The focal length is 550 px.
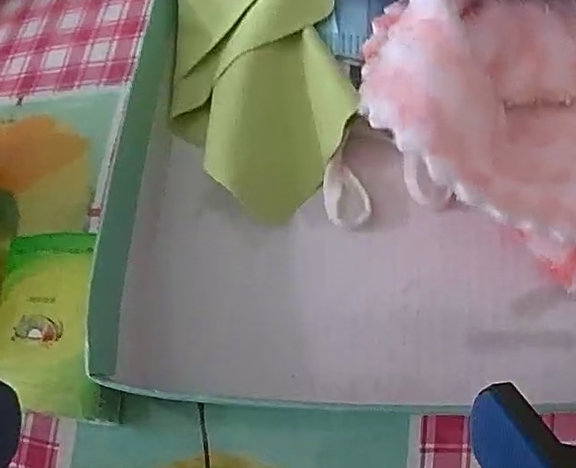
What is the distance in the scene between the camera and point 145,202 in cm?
19.1

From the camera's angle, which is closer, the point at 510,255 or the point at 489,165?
the point at 489,165

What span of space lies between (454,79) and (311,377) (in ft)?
0.32

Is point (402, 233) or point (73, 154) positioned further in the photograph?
point (73, 154)

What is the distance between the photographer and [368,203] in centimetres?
18.0

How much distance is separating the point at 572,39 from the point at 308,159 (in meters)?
0.10

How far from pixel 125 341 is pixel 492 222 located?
128mm

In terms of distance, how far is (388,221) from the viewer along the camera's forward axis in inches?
7.06

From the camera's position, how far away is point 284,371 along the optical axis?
0.553 feet

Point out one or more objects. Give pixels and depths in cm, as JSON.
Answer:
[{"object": "shallow teal-rimmed tray", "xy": [108, 221], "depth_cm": 16.9}, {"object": "fluffy pink cloth", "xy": [522, 106], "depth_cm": 16.2}, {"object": "green cloth", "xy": [256, 51], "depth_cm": 18.9}]

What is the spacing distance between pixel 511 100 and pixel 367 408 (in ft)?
0.35

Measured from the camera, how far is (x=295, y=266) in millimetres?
180

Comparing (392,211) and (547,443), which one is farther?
(392,211)

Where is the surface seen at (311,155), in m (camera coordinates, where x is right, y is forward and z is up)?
(0.008, 0.186, 0.027)

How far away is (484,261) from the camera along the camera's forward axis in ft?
0.56

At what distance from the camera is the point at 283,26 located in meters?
0.19

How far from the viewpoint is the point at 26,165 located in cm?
22.0

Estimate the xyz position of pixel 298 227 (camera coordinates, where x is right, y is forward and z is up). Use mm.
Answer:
(4, 184, 2)
